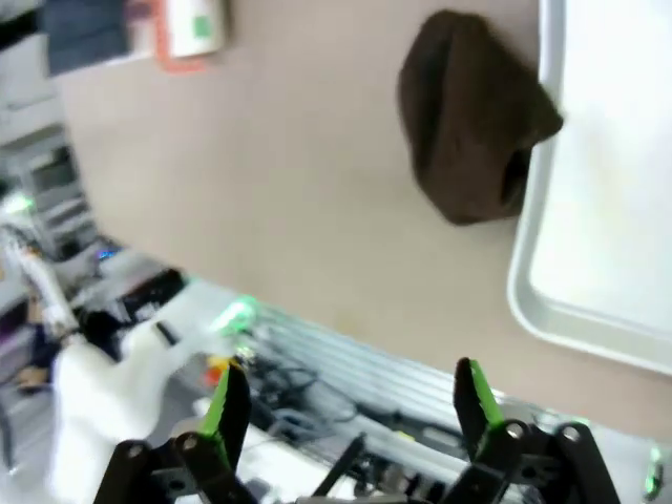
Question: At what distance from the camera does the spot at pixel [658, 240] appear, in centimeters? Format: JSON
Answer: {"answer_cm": 21.5}

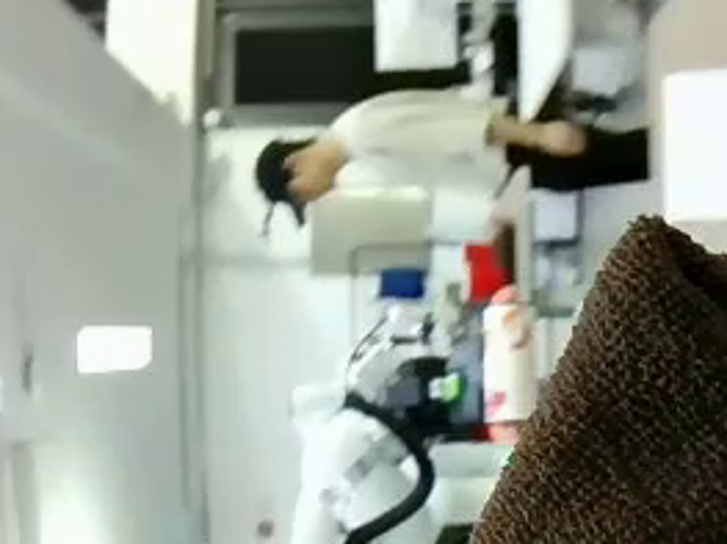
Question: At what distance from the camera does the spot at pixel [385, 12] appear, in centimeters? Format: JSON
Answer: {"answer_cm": 509.4}

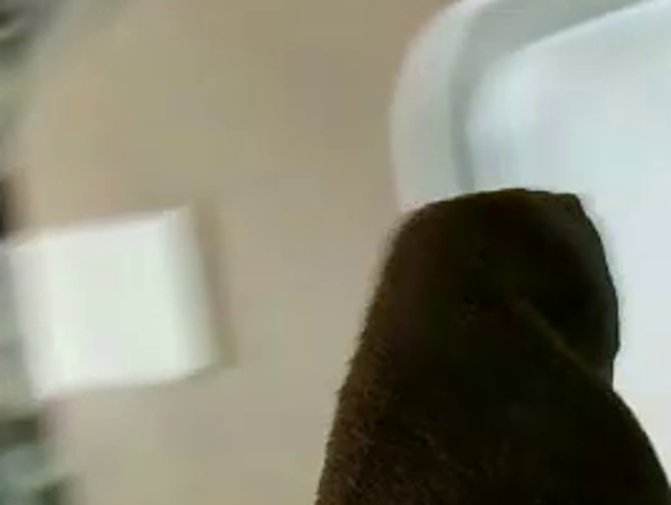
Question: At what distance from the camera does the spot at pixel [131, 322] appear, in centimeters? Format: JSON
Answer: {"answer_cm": 59.1}

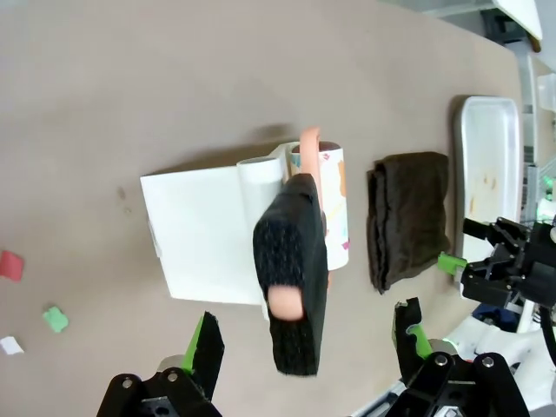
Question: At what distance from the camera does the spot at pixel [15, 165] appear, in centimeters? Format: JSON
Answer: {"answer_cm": 16.9}

